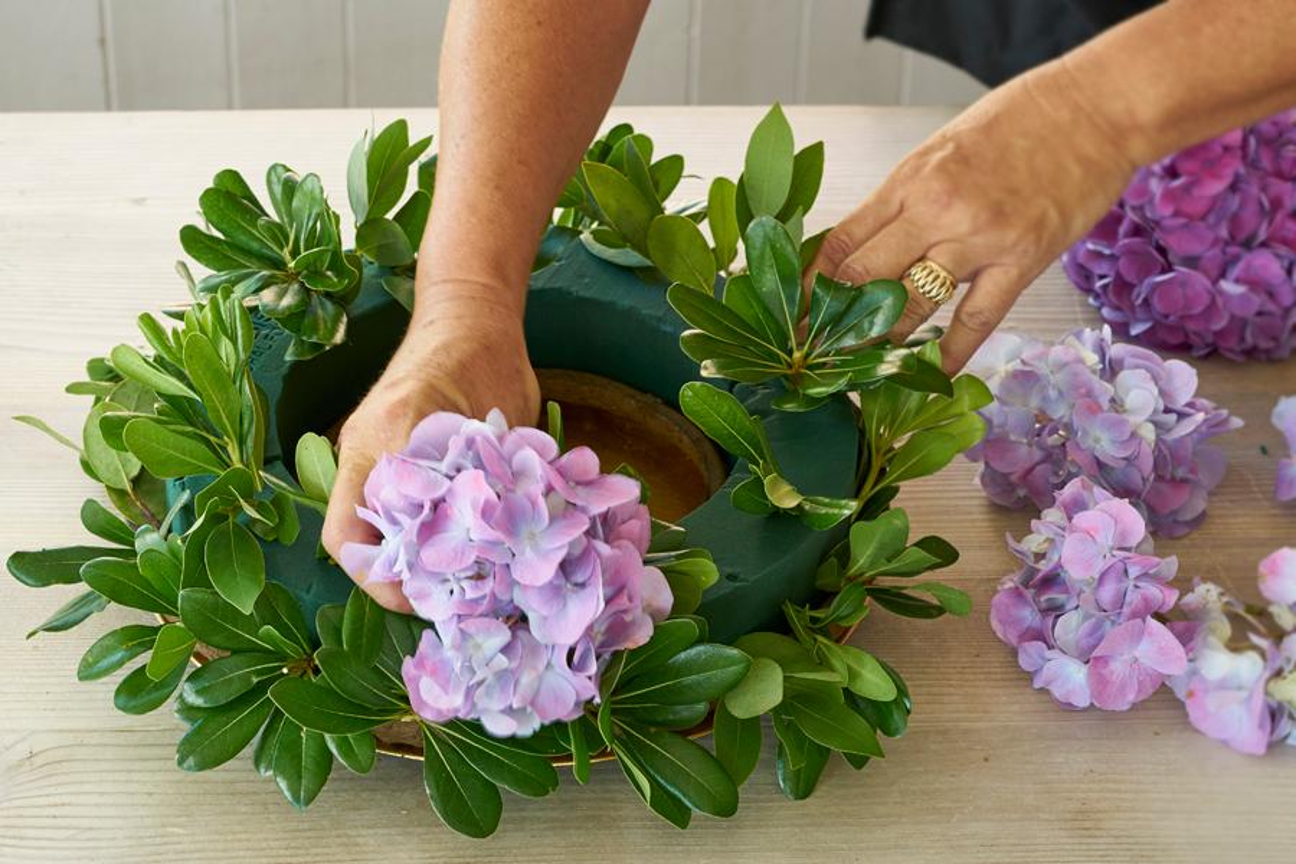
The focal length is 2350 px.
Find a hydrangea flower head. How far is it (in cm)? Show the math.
Location: (509, 569)
Endpoints: (428, 419), (581, 710)
Apparent size = sqrt((581 - 428)**2 + (710 - 419)**2) = 329 px
Real size ~ 14.0 cm
Depth = focal length * real size / apparent size = 2350 * 14.0 / 329 = 100.0 cm
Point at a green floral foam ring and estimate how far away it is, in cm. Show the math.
Location: (601, 346)
Endpoints: (255, 369), (848, 478)
Apparent size = sqrt((848 - 255)**2 + (478 - 369)**2) = 603 px
Real size ~ 31.0 cm
Depth = focal length * real size / apparent size = 2350 * 31.0 / 603 = 120.8 cm
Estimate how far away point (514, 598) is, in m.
0.996
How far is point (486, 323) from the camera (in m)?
1.134
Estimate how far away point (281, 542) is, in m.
1.092
